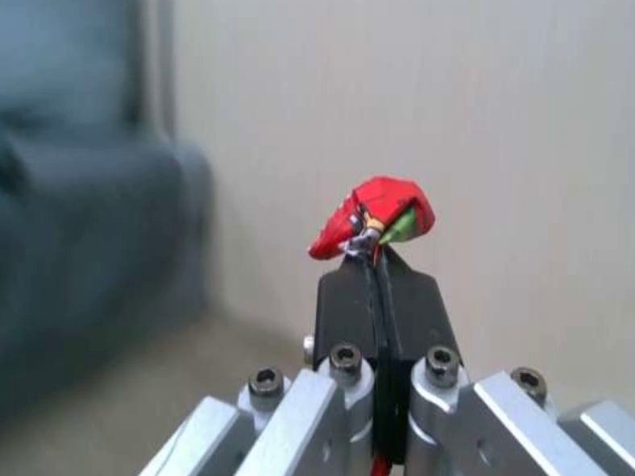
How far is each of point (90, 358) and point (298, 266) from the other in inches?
16.06

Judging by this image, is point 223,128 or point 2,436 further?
point 223,128

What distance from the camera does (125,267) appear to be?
0.704 meters

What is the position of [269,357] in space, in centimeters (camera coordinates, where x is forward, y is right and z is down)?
(85.2, -10.3, 19.5)

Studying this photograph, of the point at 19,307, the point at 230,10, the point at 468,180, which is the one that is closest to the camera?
the point at 19,307

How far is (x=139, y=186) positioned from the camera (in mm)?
716

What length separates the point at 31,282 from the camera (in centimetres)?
55.5

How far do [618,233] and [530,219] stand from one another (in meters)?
0.124

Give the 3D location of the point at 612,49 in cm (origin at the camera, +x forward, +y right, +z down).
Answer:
(53.8, 41.9, -20.1)

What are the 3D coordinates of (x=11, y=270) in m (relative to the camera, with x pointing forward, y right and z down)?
(0.533, -0.402, 0.032)

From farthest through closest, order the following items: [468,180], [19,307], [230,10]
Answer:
1. [230,10]
2. [468,180]
3. [19,307]

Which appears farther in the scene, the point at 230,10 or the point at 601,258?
the point at 230,10

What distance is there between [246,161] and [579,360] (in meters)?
0.698

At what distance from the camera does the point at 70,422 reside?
0.640 m

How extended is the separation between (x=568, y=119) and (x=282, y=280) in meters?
0.588

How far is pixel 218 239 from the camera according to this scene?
0.944 m

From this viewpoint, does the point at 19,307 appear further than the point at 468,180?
No

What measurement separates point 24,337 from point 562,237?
0.810 meters

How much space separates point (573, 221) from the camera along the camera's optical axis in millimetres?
600

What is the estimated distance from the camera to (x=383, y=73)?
69.4cm

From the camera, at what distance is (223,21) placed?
2.702ft

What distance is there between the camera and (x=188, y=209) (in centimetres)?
84.9

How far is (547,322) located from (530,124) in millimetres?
253
